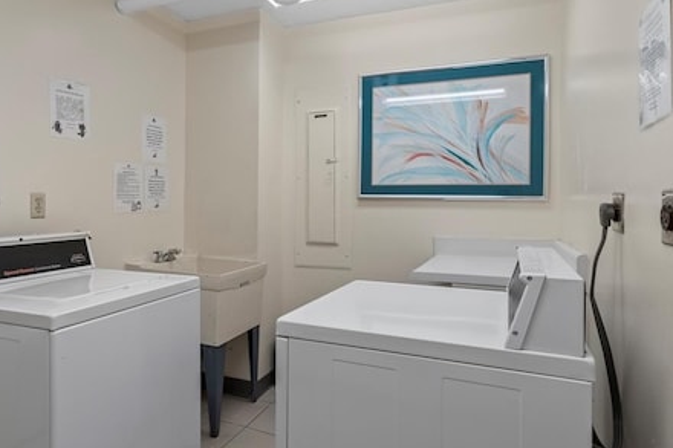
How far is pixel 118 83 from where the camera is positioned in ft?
7.67

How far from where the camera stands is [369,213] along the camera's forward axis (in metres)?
2.90

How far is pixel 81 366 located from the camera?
4.15 ft

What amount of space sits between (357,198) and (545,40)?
4.64 ft

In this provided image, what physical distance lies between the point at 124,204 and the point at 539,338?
7.40 feet

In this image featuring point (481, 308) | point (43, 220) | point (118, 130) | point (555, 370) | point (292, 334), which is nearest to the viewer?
point (555, 370)

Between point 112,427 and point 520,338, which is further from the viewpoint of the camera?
point 112,427

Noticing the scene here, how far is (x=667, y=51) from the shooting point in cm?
94

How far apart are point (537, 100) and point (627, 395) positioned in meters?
1.76

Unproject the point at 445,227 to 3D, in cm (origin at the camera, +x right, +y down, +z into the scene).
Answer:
(66, 1, 276)

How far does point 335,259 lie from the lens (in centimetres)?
297

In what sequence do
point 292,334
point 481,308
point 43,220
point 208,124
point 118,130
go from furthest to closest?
point 208,124, point 118,130, point 43,220, point 481,308, point 292,334

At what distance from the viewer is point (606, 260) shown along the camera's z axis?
1.54 m

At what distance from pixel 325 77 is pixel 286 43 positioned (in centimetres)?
40

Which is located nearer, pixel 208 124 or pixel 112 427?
pixel 112 427

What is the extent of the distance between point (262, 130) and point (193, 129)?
0.52 m

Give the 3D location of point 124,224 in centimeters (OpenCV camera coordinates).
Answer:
(-125, 0, 243)

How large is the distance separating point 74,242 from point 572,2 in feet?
8.63

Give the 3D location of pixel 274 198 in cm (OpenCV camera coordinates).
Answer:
(-44, -18, 294)

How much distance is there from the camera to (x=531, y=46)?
8.44 feet

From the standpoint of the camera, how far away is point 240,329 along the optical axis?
2.52 metres

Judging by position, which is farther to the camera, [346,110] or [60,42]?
[346,110]

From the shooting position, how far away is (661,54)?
38.5 inches
